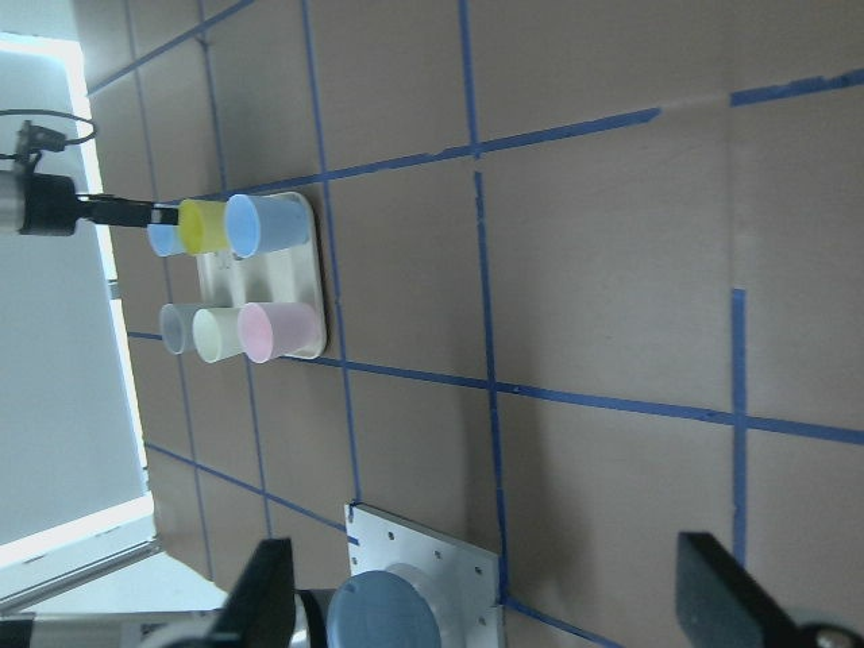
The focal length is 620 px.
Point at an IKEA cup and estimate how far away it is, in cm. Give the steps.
Location: (262, 223)
Endpoints: (226, 226), (308, 226)
Size in pixels = 308 − 226 = 82 px
Actual size ≈ 10.1 cm
Depth = focal length × actual size / size in pixels = 620 × 10.1 / 82 = 76.4 cm
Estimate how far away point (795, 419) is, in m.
0.454
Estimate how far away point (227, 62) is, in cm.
87.3
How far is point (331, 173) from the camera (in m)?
0.764
